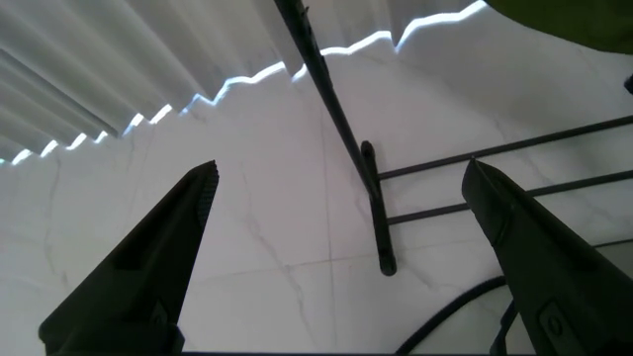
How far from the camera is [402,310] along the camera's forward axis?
779 millimetres

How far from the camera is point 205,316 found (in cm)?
94.2

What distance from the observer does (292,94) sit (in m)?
1.26

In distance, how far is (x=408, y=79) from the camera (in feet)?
3.62

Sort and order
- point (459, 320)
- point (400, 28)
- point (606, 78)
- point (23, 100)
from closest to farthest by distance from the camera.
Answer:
1. point (459, 320)
2. point (606, 78)
3. point (400, 28)
4. point (23, 100)

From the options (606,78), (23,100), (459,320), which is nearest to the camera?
(459,320)

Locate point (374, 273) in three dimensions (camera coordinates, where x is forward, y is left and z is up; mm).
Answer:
(841, -156, -246)

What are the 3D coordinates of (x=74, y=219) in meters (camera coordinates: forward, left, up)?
(1.343, 1.020, -0.167)

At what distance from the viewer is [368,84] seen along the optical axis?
45.45 inches

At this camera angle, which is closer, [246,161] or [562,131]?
[562,131]

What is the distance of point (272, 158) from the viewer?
114.4 centimetres

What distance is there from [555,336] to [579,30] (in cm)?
47.6

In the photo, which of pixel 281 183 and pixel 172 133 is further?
pixel 172 133

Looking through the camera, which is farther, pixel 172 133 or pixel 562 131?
pixel 172 133

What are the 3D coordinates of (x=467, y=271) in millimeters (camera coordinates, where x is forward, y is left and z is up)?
(769, -367, -222)

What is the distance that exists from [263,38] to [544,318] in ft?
4.11

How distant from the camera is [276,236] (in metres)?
0.99

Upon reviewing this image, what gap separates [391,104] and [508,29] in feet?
1.51

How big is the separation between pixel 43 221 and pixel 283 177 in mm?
1160

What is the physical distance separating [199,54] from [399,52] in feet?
2.51

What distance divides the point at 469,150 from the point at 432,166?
110 mm

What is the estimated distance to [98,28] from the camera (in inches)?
42.80

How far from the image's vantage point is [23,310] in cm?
119.4
